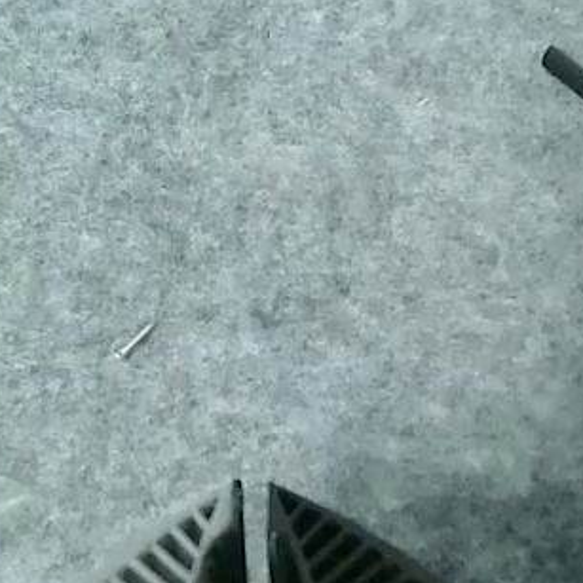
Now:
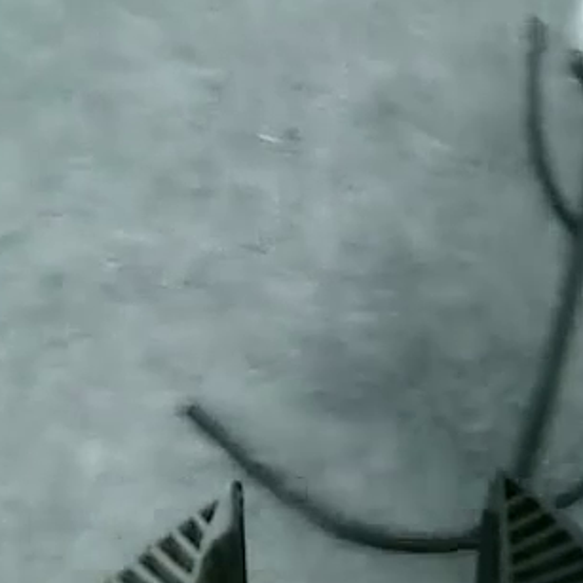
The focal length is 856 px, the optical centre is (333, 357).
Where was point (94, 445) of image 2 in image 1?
[418, 103]
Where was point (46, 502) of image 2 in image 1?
[354, 168]
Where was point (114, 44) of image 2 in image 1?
out of view
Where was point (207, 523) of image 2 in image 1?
on the gripper
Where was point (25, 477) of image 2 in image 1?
[329, 138]
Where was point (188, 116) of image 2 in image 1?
out of view
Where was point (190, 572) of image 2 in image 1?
on the gripper
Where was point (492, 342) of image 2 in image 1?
out of view
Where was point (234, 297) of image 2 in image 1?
out of view
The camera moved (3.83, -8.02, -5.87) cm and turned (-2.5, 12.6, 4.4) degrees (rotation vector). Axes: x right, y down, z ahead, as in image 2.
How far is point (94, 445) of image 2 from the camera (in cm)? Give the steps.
In image 1: (418, 103)
Lens distortion: small
With the camera's turn undone = (418, 103) rotated by (2.5, -12.6, -4.4) degrees = (207, 62)
Shift in y = 62 - 445 = -383 px
Pixels from centre = 62 - 357 = -295 px
Depth = (focal length * move down - pixels from centre * move ahead) / shift = (856 * (-8.02) - (-295) * (-5.87)) / (-383) = (-6865.12 - 1731.65) / (-383) = -8596.77 / (-383) = 22.4 cm
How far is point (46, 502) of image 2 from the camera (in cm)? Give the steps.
In image 1: (354, 168)
Lens distortion: small
With the camera's turn undone = (354, 168) rotated by (2.5, -12.6, -4.4) degrees = (146, 130)
Shift in y = 130 - 502 = -372 px
Pixels from centre = 130 - 357 = -227 px
Depth = (focal length * move down - pixels from centre * move ahead) / shift = (856 * (-8.02) - (-227) * (-5.87)) / (-372) = (-6865.12 - 1332.49) / (-372) = -8197.61 / (-372) = 22.0 cm
